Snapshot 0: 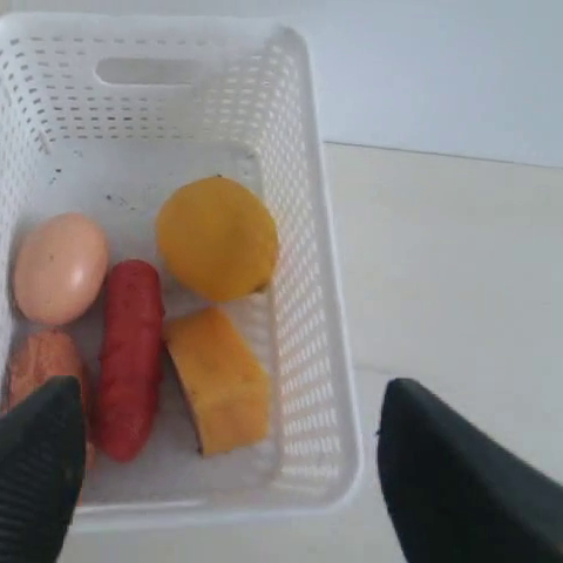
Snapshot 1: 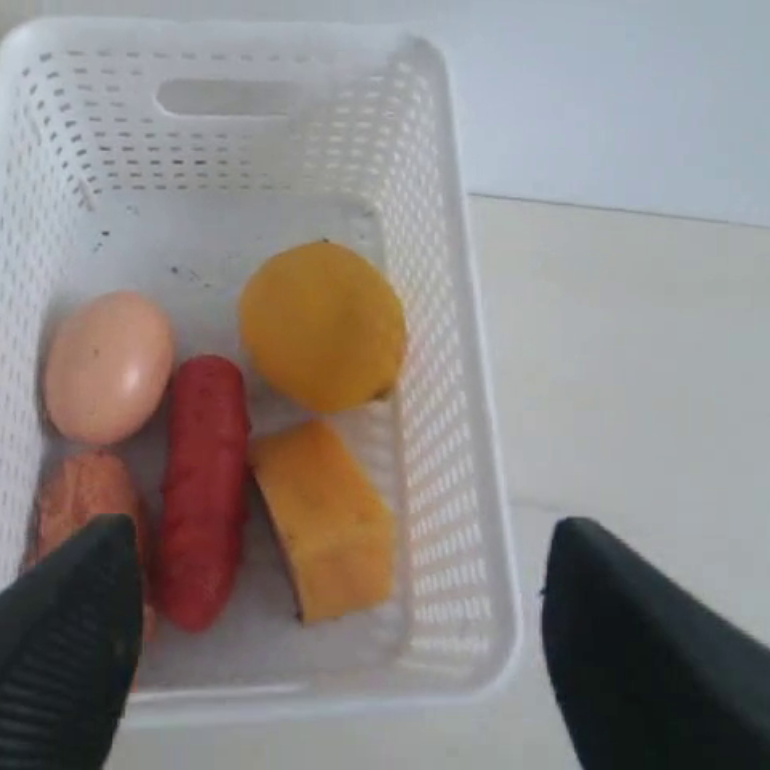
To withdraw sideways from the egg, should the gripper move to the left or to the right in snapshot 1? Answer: right
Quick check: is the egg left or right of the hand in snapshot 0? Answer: left
